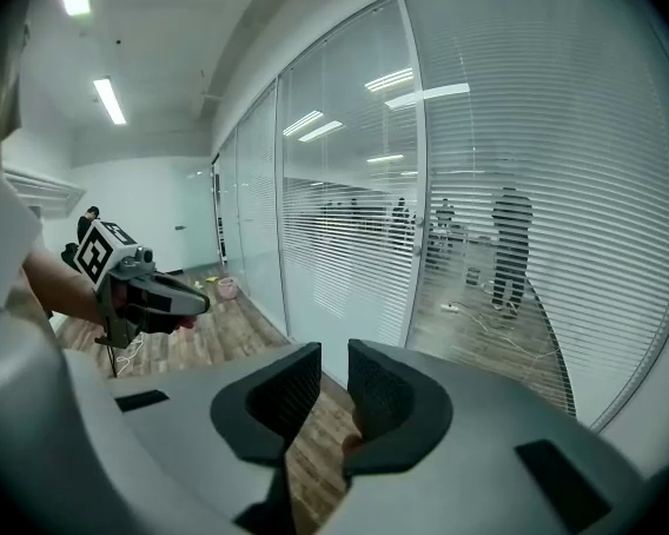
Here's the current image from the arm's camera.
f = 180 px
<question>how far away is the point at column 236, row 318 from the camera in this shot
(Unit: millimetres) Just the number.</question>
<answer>2009</answer>
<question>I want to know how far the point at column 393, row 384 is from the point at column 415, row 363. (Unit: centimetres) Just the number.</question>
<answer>1.4</answer>
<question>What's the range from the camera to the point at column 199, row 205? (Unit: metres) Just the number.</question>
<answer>3.112</answer>
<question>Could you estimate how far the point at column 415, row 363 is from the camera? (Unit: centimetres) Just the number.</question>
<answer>7.6</answer>
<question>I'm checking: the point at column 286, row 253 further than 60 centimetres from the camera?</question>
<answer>yes</answer>
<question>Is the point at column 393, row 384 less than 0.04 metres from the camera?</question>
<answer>no</answer>
